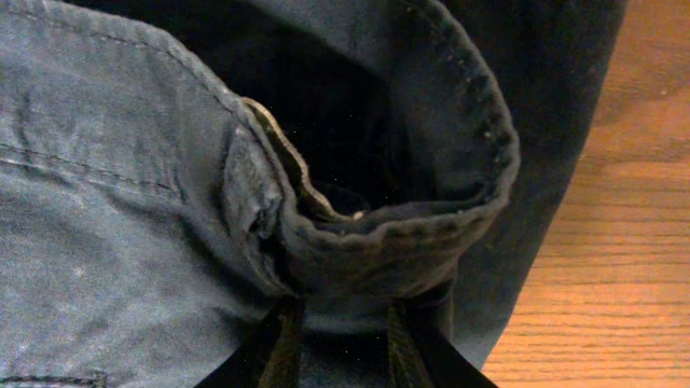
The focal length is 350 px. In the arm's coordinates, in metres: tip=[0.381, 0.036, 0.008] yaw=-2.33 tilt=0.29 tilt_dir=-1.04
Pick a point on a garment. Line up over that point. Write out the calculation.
Garment: at (162, 233)
Spot straight below the gripper: (338, 305)
Gap right in the image ≈ -0.058 m
Gap up in the image ≈ 0.018 m
Image right, in the arm's axes = (cos(yaw), sin(yaw)) = (cos(-2.33), sin(-2.33)) = (-0.688, -0.725)
Image up, in the arm's axes = (-sin(yaw), cos(yaw)) = (0.725, -0.688)
Move = gap right * image right + gap up * image up = -0.058 * (-0.688, -0.725) + 0.018 * (0.725, -0.688) = (0.053, 0.030) m
Target = tip + move = (0.381, 0.036) + (0.053, 0.030) = (0.434, 0.066) m
Distance to move = sqrt(0.053^2 + 0.030^2) = 0.061 m
Lined up already (within 0.02 m)? 0.061 >= 0.02, so no
